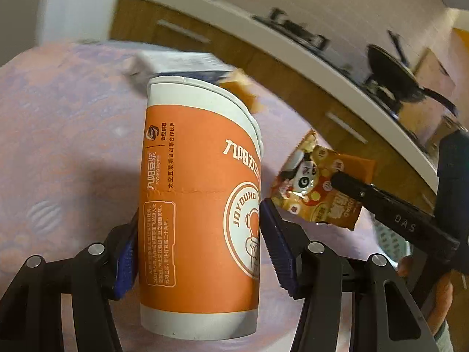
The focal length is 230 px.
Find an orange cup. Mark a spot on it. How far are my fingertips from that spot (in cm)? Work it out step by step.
Where the fingertips would meet: at (207, 207), depth ~ 13.1 cm
Orange cup: at (202, 149), depth ~ 9.1 cm
Ahead = object depth - fingertip depth = 9.1 - 13.1 = -4.0 cm
Right of the fingertips ~ -0.2 cm
Down from the fingertips ~ -3.4 cm
Distance = sqrt(ahead**2 + right**2 + down**2) = sqrt((-4.0)**2 + (-0.2)**2 + (-3.4)**2) = 5.3 cm
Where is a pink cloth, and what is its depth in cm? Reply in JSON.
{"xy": [31, 166], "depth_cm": 13.3}
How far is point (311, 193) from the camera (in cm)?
20.0
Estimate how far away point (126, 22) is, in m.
0.51
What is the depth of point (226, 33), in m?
0.46
